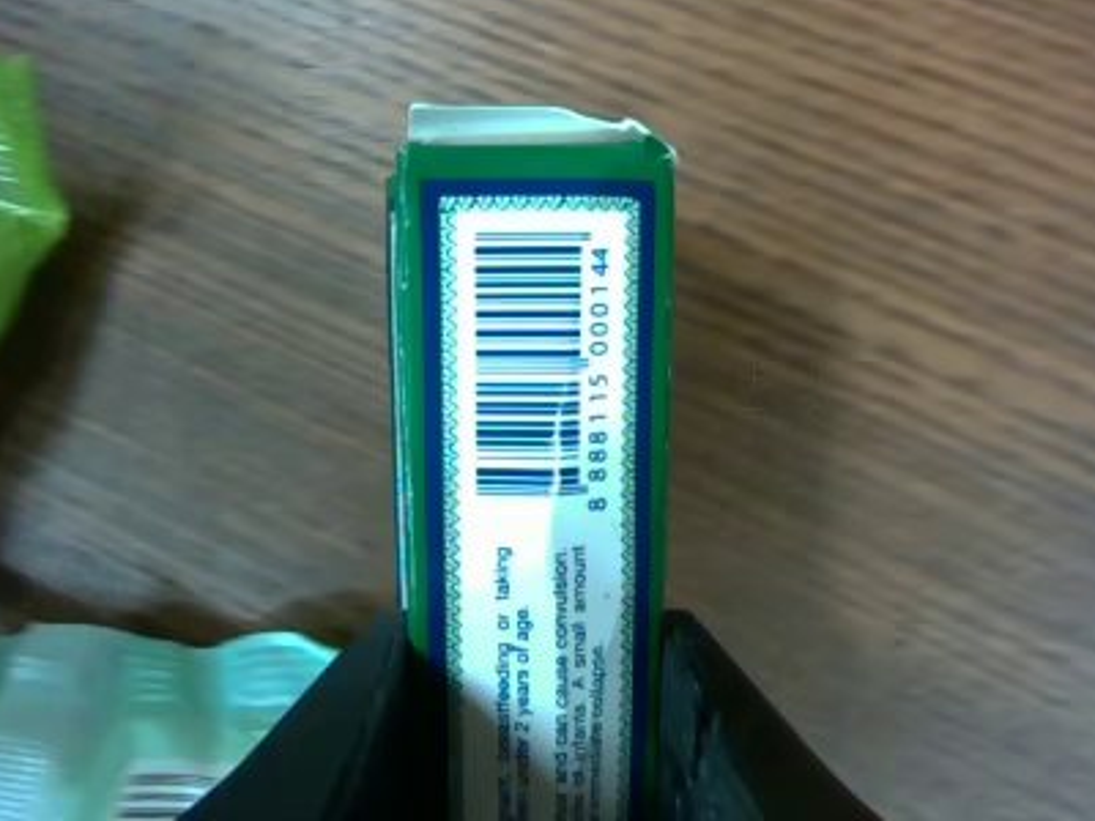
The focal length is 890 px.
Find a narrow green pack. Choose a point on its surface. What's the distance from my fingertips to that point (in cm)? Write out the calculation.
Where the fingertips would meet: at (534, 652), depth: about 9.5 cm
Narrow green pack: at (529, 192), depth: about 7.2 cm
Ahead = object depth - fingertip depth = 7.2 - 9.5 = -2.3 cm
Right of the fingertips: about 0.0 cm
Down from the fingertips: about -4.6 cm
Straight-line distance = sqrt(ahead^2 + right^2 + down^2) = sqrt((-2.3)^2 + 0.0^2 + (-4.6)^2) = 5.1 cm
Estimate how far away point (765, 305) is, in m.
0.117
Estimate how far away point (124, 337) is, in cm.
13.3
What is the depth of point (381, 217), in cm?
12.6
